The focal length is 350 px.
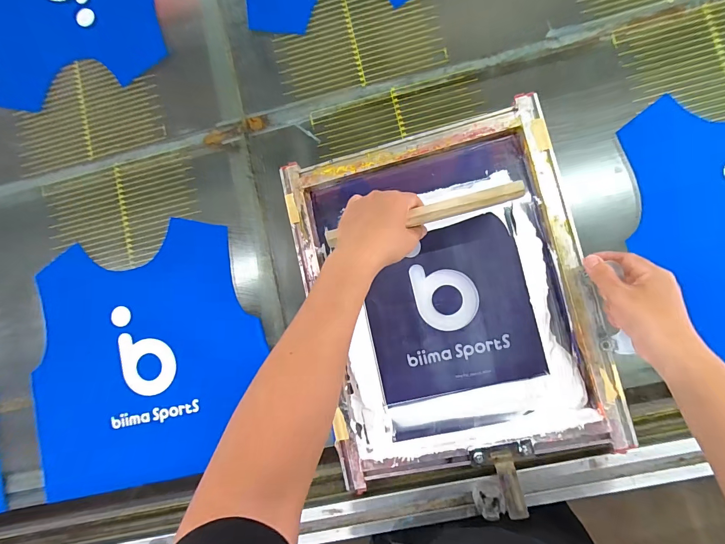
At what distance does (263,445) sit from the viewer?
0.845ft

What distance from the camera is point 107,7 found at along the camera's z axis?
66.1 cm

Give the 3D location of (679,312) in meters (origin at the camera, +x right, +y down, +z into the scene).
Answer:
(0.327, 0.042, 0.356)

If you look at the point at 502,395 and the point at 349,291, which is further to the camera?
the point at 502,395

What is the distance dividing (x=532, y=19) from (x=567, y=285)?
1.578 feet

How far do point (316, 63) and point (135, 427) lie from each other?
682 millimetres

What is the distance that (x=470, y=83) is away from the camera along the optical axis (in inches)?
22.05

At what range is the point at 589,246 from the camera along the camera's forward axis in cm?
54.3

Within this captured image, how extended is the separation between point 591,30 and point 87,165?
88.8cm

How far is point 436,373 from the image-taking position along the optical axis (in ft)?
1.708

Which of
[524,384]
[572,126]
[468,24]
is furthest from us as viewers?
[468,24]

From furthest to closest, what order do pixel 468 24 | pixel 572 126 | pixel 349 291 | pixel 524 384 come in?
pixel 468 24, pixel 572 126, pixel 524 384, pixel 349 291

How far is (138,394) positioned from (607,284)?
0.698 metres

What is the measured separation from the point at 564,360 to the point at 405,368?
221 mm

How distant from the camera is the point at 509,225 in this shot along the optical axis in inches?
20.23

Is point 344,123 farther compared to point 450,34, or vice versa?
point 450,34

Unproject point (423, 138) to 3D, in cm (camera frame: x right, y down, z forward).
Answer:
(9.2, -20.2, 52.2)

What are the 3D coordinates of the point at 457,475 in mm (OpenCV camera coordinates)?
(141, 304, 515)

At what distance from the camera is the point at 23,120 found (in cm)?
65.4

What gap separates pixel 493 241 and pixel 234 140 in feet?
1.517

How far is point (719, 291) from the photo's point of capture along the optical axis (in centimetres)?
50.1

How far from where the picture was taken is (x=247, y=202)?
0.591 meters

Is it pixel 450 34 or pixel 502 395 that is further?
pixel 450 34
